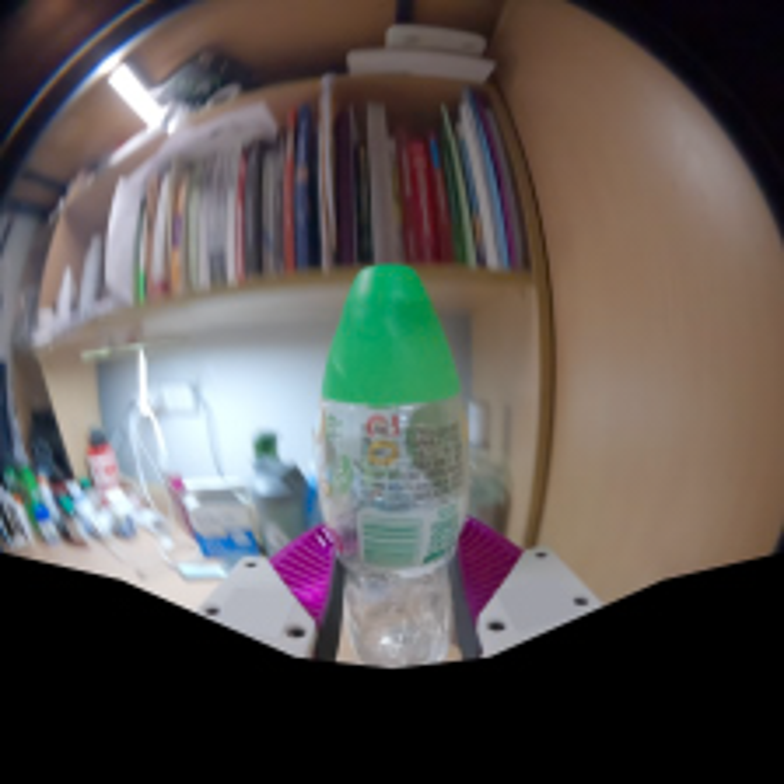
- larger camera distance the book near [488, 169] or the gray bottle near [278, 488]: The gray bottle
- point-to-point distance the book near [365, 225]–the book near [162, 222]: 316 mm
